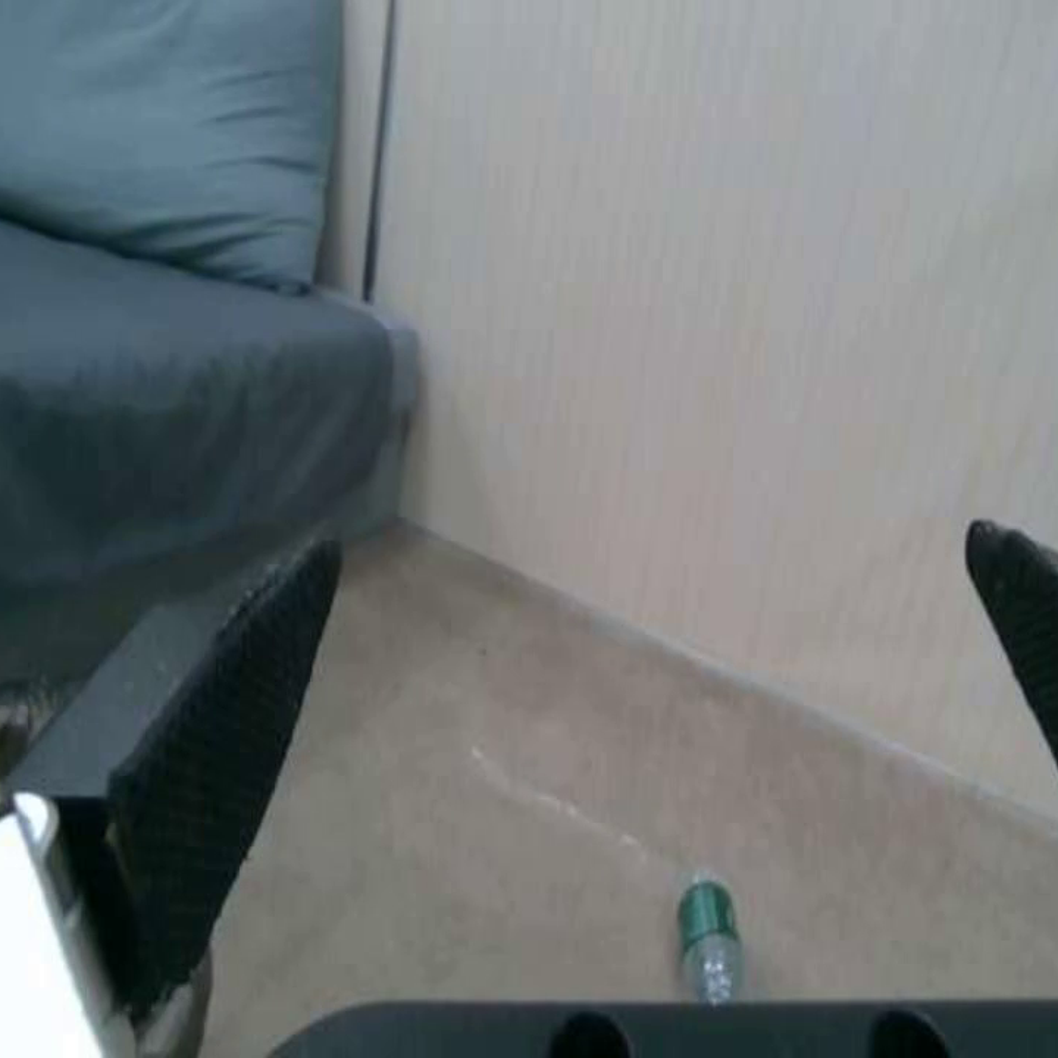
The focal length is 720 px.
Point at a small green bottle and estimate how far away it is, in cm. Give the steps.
Pixel: (706, 933)
Edges: (679, 943), (739, 937)
Span in the image = sqrt((739 - 679)^2 + (943 - 937)^2) = 60 px
Actual span: about 5.3 cm
Depth = focal length * actual span / span in the image = 720 * 5.3 / 60 = 63.6 cm
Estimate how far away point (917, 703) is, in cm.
107.9
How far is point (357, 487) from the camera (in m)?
1.170
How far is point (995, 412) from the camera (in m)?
0.952
